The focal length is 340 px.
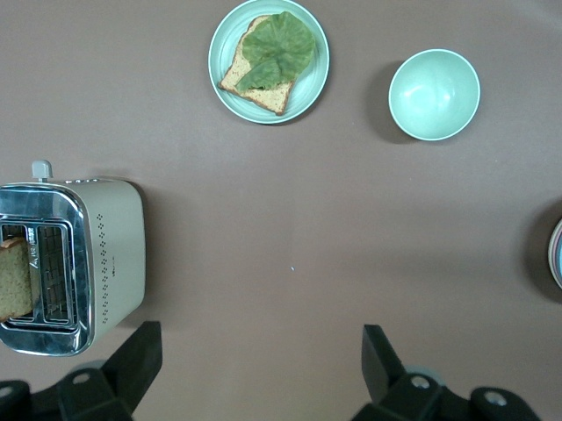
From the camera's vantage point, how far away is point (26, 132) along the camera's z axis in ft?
2.040

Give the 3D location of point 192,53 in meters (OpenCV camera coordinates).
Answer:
(-0.156, -0.276, 0.581)

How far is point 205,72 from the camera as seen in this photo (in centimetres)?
58.4

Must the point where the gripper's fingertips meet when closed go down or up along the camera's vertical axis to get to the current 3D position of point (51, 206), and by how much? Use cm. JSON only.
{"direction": "up", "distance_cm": 7.3}

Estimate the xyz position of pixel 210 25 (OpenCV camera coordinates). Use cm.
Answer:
(-12.4, -32.0, 57.2)

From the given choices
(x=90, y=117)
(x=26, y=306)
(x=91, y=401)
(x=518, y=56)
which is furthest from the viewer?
(x=90, y=117)

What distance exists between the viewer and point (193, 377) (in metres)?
0.665

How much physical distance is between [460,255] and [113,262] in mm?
576

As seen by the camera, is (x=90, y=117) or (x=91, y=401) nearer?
(x=91, y=401)

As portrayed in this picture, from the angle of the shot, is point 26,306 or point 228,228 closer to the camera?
point 26,306

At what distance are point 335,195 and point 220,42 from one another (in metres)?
0.320

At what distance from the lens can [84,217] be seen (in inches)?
18.00

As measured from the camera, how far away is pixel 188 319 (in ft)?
2.130

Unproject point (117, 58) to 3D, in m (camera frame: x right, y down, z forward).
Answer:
(-0.292, -0.274, 0.591)

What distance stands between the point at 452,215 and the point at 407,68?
25.6cm

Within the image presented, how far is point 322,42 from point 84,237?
463 millimetres

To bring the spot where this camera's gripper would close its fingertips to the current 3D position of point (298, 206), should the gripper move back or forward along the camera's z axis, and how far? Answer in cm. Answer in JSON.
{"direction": "forward", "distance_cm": 43.9}

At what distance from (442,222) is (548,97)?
0.849 feet

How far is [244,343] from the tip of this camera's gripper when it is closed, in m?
0.521

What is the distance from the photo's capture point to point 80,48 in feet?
1.947

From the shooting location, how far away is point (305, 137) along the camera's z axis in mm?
586

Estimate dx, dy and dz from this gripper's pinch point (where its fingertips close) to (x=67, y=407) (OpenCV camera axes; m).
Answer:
(-0.048, -0.011, -0.074)

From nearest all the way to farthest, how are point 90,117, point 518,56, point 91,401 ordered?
point 91,401
point 518,56
point 90,117

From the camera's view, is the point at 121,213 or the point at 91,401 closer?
the point at 91,401

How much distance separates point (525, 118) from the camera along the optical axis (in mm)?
555

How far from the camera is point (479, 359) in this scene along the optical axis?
2.020 ft

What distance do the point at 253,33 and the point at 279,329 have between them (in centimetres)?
51.7
